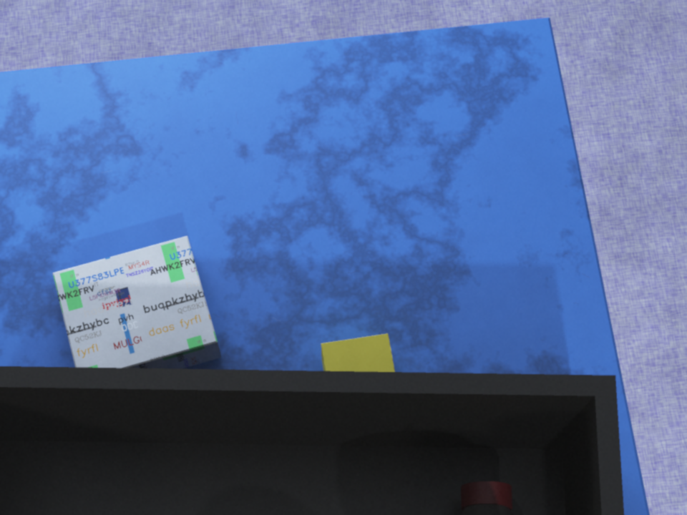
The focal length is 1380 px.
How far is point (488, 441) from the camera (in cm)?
84.1
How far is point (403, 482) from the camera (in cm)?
84.7
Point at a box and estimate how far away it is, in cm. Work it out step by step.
Pixel: (138, 310)
Endpoints: (67, 334), (204, 296)
Apparent size = sqrt((204 - 67)^2 + (334 - 296)^2) = 142 px
Physical size ≈ 8.8 cm
Distance = focal length * physical size / apparent size = 1380 * 8.8 / 142 = 85.5 cm
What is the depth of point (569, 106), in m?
1.818
